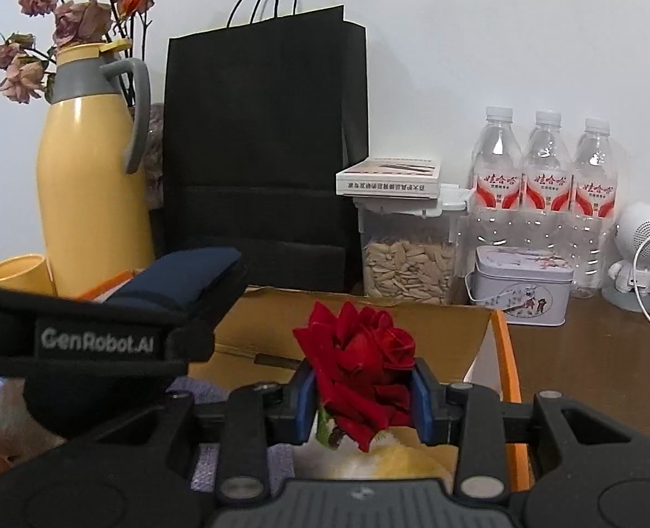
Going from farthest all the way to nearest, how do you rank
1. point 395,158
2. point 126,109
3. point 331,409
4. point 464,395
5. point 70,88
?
point 395,158 → point 126,109 → point 70,88 → point 331,409 → point 464,395

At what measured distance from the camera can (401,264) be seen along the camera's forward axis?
0.42 meters

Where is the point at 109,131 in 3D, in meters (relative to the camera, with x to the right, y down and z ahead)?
(-0.238, -0.143, 0.387)

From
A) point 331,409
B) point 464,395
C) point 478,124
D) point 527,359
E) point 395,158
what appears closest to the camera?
point 464,395

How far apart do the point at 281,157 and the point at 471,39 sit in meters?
0.28

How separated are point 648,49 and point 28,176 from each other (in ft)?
3.92

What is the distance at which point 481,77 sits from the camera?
0.45 meters

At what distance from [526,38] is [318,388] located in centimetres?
50.1

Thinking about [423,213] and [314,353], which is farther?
[423,213]

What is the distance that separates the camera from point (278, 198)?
0.46 metres

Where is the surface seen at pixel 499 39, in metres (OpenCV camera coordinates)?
(0.212, -0.285, 0.424)

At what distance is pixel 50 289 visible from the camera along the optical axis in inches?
15.86

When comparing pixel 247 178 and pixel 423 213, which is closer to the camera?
pixel 423 213

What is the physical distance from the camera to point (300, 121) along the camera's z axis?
0.42 m

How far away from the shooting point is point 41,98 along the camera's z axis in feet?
2.26

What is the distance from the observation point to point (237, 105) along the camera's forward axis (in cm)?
45.0

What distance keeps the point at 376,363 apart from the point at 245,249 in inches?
15.26

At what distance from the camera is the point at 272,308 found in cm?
32.7

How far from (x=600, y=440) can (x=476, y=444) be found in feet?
0.10

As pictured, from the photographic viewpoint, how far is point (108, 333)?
0.10m

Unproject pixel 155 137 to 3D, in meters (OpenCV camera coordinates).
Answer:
(-0.231, -0.170, 0.502)

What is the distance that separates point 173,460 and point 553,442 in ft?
0.24
